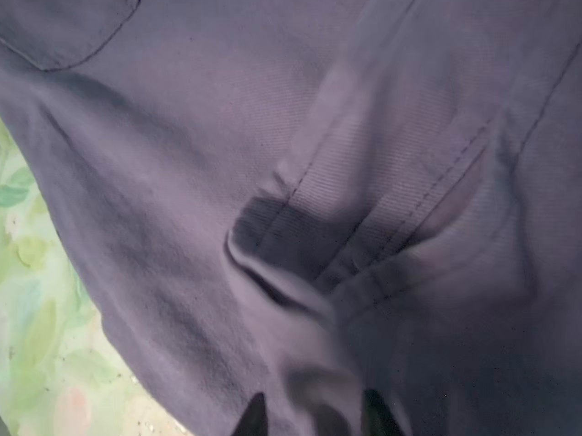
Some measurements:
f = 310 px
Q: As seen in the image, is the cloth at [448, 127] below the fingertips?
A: No.
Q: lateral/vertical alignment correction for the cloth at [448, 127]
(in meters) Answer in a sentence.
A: Shift 0.053m to the right and 0.067m up.
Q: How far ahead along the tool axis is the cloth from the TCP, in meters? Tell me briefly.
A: About 0.056m.
